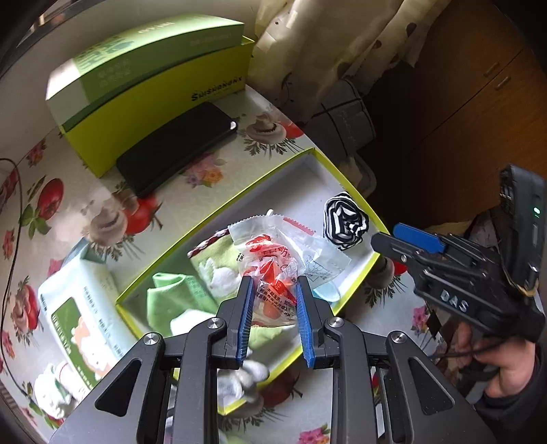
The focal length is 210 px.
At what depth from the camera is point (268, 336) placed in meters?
0.165

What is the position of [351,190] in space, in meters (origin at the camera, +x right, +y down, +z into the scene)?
(0.099, -0.048, 0.244)

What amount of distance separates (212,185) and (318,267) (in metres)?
0.169

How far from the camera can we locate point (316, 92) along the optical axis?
0.339 meters

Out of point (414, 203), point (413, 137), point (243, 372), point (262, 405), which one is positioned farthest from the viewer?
point (414, 203)

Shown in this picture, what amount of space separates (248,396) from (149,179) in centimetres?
25.1

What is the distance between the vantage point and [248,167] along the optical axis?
0.256 metres

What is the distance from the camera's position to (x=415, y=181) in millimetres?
759

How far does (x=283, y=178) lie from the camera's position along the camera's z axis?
257 mm

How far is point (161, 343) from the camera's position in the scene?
2.53 inches

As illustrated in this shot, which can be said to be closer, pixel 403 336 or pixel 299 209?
pixel 403 336

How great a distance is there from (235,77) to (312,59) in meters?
0.151

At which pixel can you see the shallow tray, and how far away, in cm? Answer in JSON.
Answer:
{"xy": [241, 197], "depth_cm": 21.2}

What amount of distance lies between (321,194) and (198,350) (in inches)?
9.36

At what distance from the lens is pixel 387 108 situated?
0.651 m

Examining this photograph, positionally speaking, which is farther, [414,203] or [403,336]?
[414,203]

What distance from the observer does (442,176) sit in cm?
64.1

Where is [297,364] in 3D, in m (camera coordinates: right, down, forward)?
(0.029, 0.154, 0.202)
